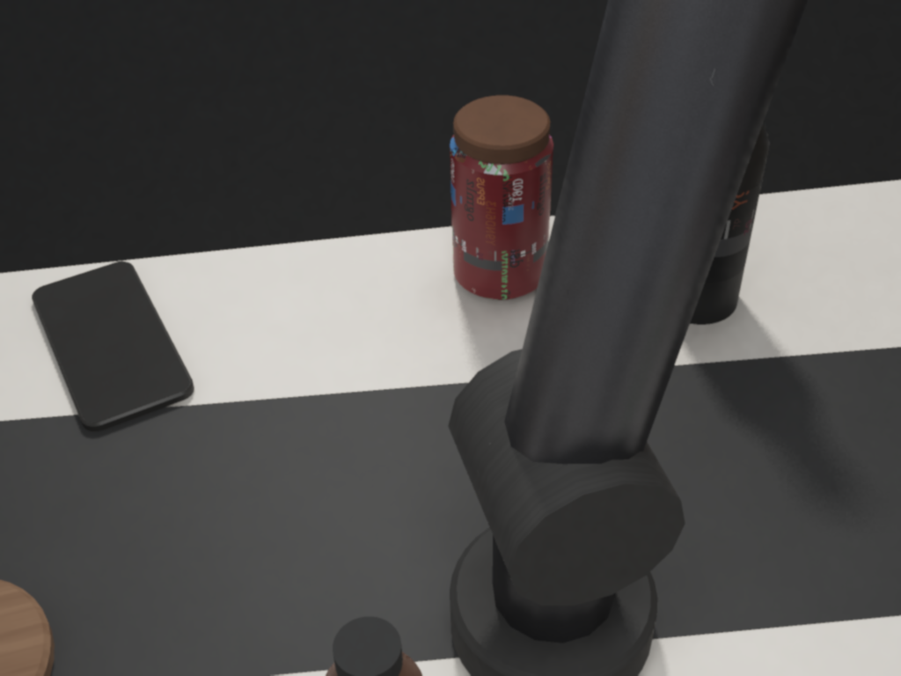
the phone at [111, 346] to the jar at [501, 195] straight line ... 29 cm
depth of the jar at [501, 195] ... 78 cm
the phone at [111, 346] z distance from camera ... 82 cm
how much farther the spot at pixel [727, 451] is than the spot at pixel [544, 398] ... 25 cm
the spot at pixel [607, 665] z-depth ... 60 cm
straight-line distance the spot at pixel [607, 665] to the spot at pixel [692, 364] ... 27 cm
the spot at pixel [586, 41]-the spot at pixel [441, 461] closer to camera ... the spot at pixel [441, 461]
the spot at pixel [692, 364] depth from viewpoint ... 80 cm
